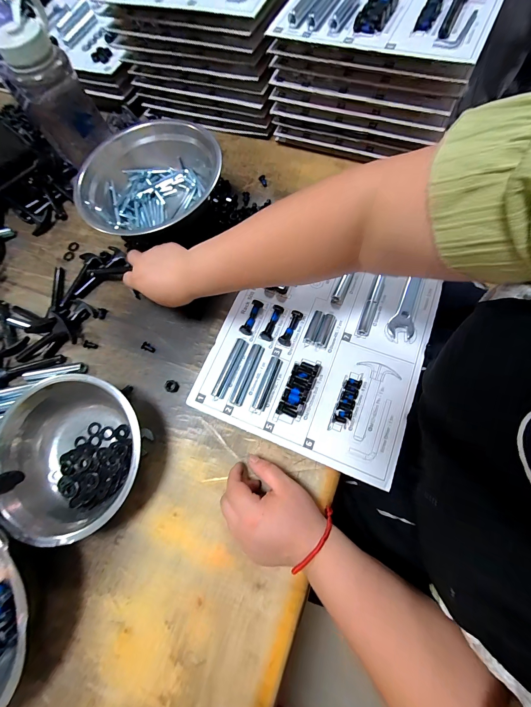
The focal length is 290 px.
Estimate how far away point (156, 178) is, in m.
0.386
